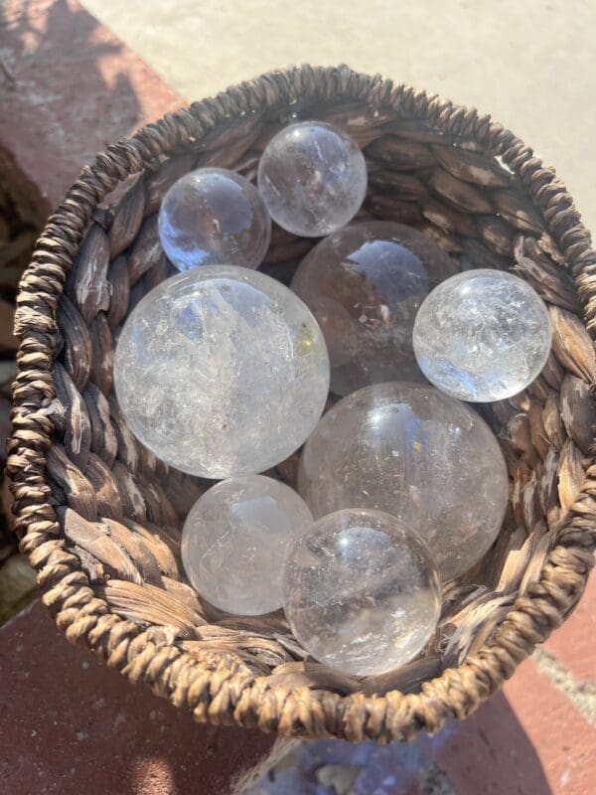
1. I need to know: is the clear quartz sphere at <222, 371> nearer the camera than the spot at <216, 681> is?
Nope
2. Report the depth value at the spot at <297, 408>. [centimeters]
48 cm
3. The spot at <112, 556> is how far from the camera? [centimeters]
43 cm
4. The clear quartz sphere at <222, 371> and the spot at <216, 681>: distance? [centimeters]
13 cm
